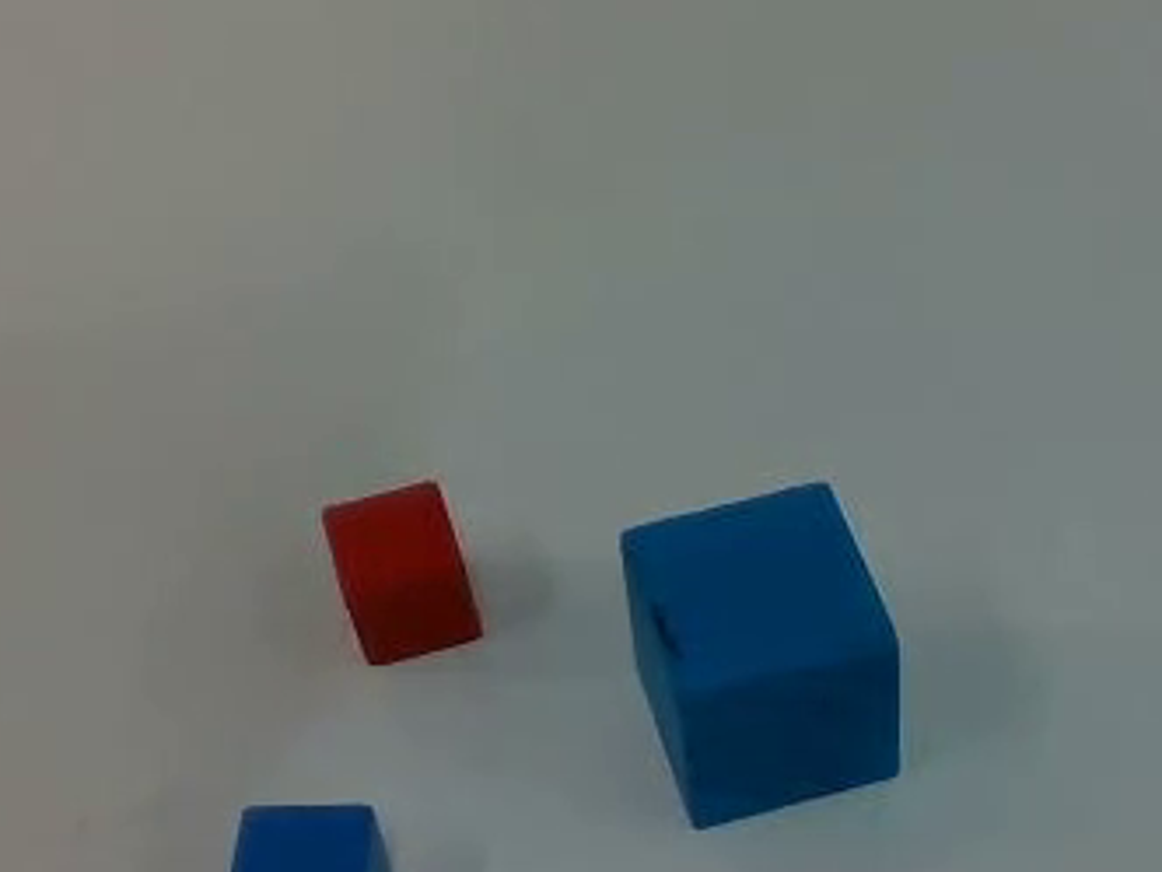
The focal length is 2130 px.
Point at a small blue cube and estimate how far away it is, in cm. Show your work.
Pixel: (754, 607)
Endpoints: (726, 506), (806, 796)
Size in the image = sqrt((806 - 726)**2 + (796 - 506)**2) = 301 px
Actual size ~ 6.6 cm
Distance from the camera = focal length * actual size / size in the image = 2130 * 6.6 / 301 = 46.7 cm
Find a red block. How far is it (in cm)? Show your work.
Pixel: (397, 558)
Endpoints: (379, 496), (424, 654)
Size in the image = sqrt((424 - 379)**2 + (654 - 496)**2) = 164 px
Actual size ~ 3.9 cm
Distance from the camera = focal length * actual size / size in the image = 2130 * 3.9 / 164 = 50.7 cm
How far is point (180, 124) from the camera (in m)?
0.66
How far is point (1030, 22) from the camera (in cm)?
66.5
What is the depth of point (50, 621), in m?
0.53
